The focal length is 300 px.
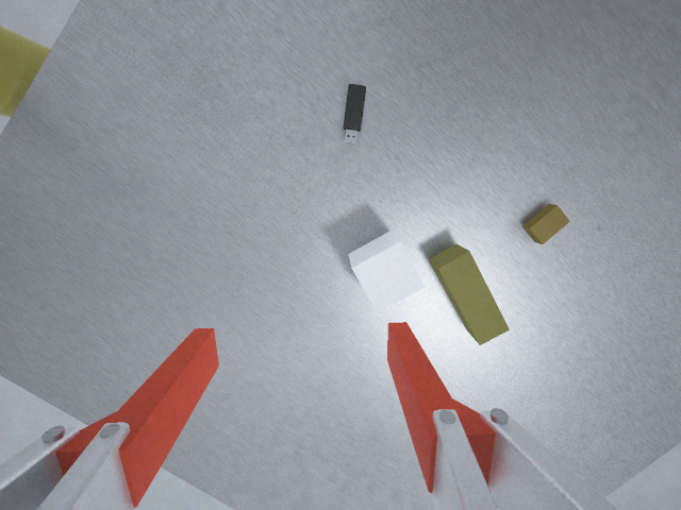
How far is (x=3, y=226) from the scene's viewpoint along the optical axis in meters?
0.322

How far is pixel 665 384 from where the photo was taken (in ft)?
1.321

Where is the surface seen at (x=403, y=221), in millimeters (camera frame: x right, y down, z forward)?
(71, -37, 335)

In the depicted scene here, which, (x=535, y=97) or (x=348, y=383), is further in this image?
(x=348, y=383)

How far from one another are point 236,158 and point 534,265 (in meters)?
0.357

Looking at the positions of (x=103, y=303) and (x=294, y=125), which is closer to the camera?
(x=294, y=125)

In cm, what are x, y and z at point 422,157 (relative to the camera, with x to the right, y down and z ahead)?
(8.7, -10.3, 31.8)

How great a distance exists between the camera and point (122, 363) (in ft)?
1.207

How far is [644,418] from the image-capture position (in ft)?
1.365

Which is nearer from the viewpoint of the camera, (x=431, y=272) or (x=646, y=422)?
(x=431, y=272)

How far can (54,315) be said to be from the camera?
0.349 meters

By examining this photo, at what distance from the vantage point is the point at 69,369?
1.206 ft

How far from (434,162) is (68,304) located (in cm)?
44.3

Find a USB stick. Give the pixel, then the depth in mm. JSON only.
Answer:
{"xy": [353, 112], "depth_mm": 295}

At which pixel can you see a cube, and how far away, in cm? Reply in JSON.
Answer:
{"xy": [385, 271], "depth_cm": 29.2}

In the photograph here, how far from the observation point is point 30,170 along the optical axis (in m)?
0.308

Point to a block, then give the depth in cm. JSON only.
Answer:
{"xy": [468, 293], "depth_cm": 32.3}

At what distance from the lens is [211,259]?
13.32 inches

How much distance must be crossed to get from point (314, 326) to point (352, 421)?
14.9 cm

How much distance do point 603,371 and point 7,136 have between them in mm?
736
